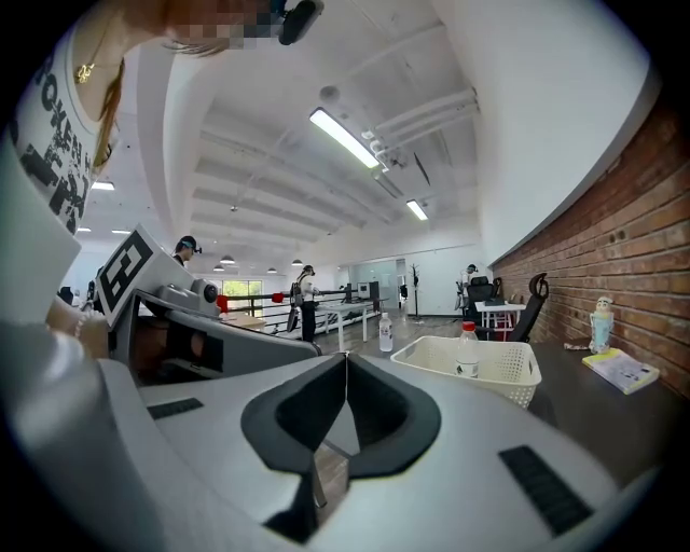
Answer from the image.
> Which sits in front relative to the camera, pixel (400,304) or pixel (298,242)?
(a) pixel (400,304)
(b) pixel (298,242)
(a)
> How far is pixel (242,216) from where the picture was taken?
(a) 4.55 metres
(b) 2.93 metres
(a)
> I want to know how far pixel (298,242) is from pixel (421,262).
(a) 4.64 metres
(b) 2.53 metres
(a)
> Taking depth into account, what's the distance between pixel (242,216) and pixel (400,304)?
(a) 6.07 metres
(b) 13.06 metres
(a)
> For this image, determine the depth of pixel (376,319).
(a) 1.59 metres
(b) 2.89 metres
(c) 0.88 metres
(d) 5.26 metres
(d)
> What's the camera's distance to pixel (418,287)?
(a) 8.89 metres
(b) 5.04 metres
(b)
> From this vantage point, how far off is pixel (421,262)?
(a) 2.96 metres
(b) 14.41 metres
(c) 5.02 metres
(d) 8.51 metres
(c)
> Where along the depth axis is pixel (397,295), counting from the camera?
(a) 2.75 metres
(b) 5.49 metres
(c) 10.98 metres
(b)
